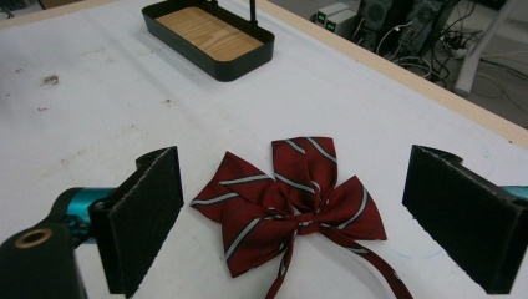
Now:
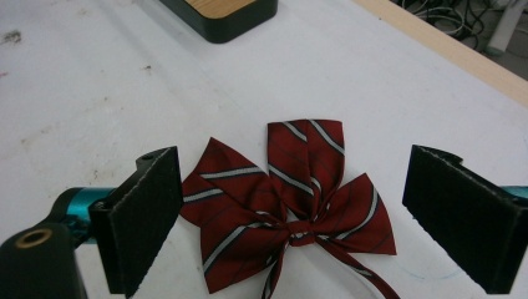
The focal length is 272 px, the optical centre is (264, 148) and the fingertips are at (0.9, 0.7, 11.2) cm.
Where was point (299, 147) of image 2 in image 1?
[299, 159]
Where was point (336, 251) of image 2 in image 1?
[337, 236]
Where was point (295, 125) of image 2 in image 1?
[295, 141]
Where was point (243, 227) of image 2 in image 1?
[258, 219]
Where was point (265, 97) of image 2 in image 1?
[268, 122]
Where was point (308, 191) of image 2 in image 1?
[310, 190]
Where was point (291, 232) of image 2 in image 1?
[299, 221]
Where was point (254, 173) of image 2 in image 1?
[264, 179]
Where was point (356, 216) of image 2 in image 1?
[351, 208]
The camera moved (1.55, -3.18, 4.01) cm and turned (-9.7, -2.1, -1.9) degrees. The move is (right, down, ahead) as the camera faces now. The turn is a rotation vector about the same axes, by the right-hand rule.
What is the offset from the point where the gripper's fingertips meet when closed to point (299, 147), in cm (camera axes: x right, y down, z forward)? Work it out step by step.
In image 1: (299, 159)
Lens distortion: small
With the camera's turn undone = (299, 159) rotated by (9.7, 2.1, 1.9) degrees = (310, 114)
Shift in y = 114 - 147 = -33 px
Pixels from centre = 114 - 148 = -34 px
Depth = (focal length * move down - pixels from centre * move ahead) / shift = (272 * (-3.18) - (-34) * 4.01) / (-33) = (-864.96 - (-136.34)) / (-33) = -728.62 / (-33) = 22.1 cm
Right of the camera = (x - centre x) * depth / focal length = (299 - 264) * 22.1 / 272 = 2.8 cm
Down from the camera = (y - centre y) * depth / focal length = (147 - 148) * 22.1 / 272 = -0.1 cm
From the fingertips = (right, down, depth) - fingertips = (2.8, -0.1, 22.1) - (0.9, 0.7, 11.2) = (1.9, -0.8, 10.9) cm
Between the fingers? no
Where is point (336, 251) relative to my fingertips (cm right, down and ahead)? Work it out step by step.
In image 1: (337, 236)
Lens distortion: small
With the camera's turn undone = (337, 236) rotated by (9.7, 2.1, 1.9) degrees = (343, 190)
Shift in y = 190 - 251 = -61 px
Pixels from centre = 190 - 148 = 42 px
Depth = (focal length * move down - pixels from centre * move ahead) / shift = (272 * (-3.18) - 42 * 4.01) / (-61) = (-864.96 - 168.42) / (-61) = -1033.38 / (-61) = 16.9 cm
Right of the camera = (x - centre x) * depth / focal length = (336 - 264) * 16.9 / 272 = 4.5 cm
Down from the camera = (y - centre y) * depth / focal length = (251 - 148) * 16.9 / 272 = 6.4 cm
From the fingertips = (right, down, depth) - fingertips = (4.5, 6.4, 16.9) - (0.9, 0.7, 11.2) = (3.6, 5.7, 5.7) cm
Between the fingers? no
